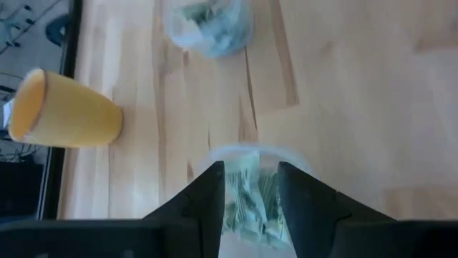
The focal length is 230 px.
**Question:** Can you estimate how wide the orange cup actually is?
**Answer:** 80 millimeters

